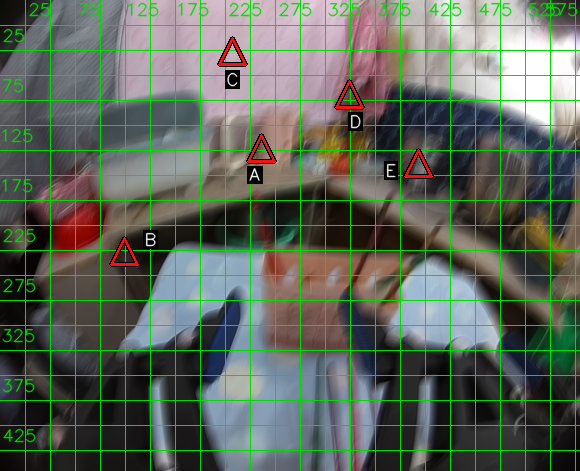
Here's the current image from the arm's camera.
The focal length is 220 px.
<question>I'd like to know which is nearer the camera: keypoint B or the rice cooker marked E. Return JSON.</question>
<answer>{"estimate": "keypoint B"}</answer>
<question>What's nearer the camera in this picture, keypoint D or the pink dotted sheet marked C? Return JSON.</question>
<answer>{"estimate": "pink dotted sheet marked C"}</answer>
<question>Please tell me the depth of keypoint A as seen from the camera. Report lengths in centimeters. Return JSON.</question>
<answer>{"estimate_cm": 95.1}</answer>
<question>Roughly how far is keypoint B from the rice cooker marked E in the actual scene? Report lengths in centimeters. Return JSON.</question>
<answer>{"estimate_cm": 112.7}</answer>
